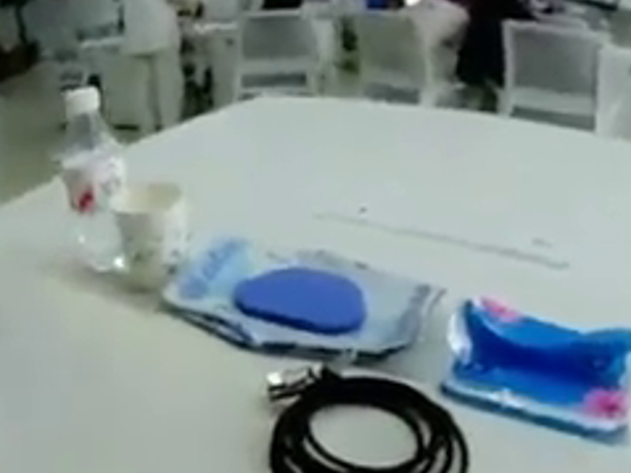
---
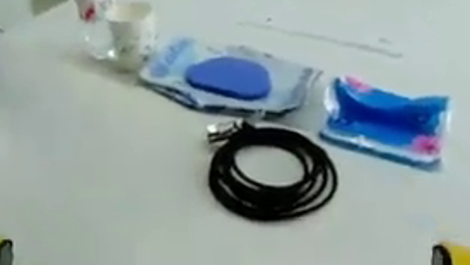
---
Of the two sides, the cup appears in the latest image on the left.
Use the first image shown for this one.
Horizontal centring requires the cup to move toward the right.
